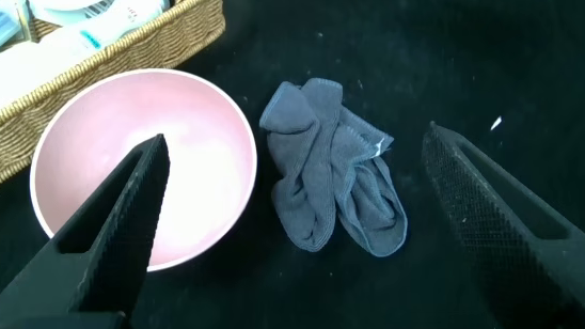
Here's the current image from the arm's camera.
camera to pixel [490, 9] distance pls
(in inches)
It's about 17.2 inches away.
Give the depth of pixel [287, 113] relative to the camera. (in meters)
0.289 meters or so.
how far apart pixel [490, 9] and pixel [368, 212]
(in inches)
It comes to 13.1 inches.
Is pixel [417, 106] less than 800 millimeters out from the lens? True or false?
true
